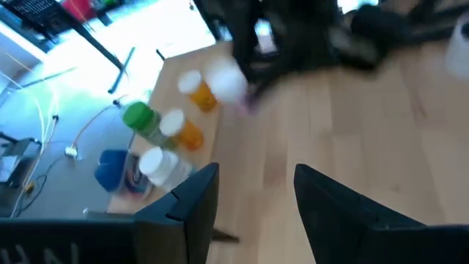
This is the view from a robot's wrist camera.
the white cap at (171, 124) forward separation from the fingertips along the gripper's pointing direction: 24.6cm
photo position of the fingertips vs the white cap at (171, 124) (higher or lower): lower
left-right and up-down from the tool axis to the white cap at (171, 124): left by 10.9cm, down by 5.4cm
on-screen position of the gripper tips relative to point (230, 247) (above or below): above
